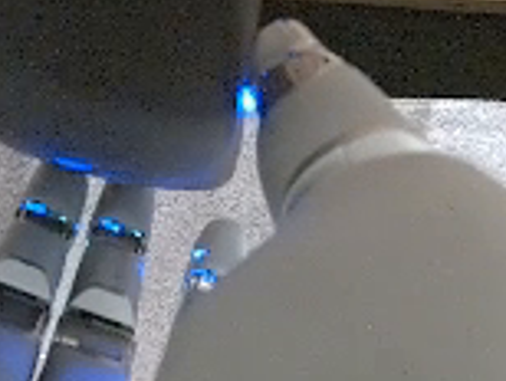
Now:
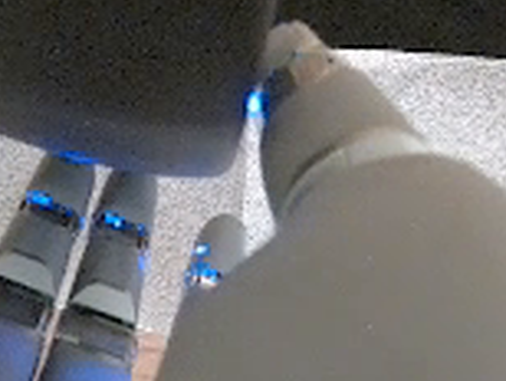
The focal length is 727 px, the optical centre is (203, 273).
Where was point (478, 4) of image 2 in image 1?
out of view
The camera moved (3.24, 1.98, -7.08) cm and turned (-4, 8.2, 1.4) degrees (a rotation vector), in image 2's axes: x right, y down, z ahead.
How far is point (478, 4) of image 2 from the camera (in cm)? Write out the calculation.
Same point in image 1: out of view, so can't triangulate
Estimated depth ≈ 53.6 cm
